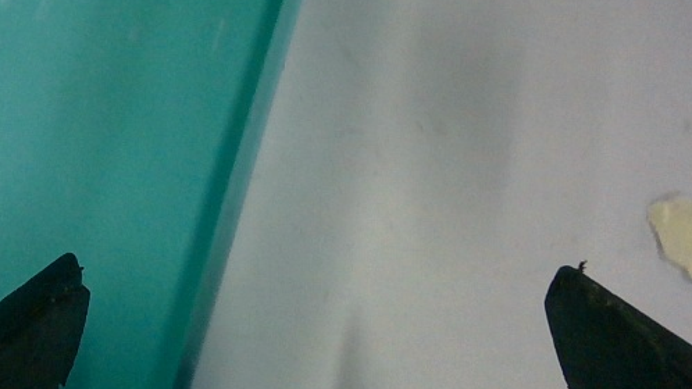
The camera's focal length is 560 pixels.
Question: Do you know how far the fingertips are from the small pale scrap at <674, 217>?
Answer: It's 18.6cm.

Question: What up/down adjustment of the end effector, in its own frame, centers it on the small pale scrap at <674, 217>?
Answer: You'd move 6.0cm down.

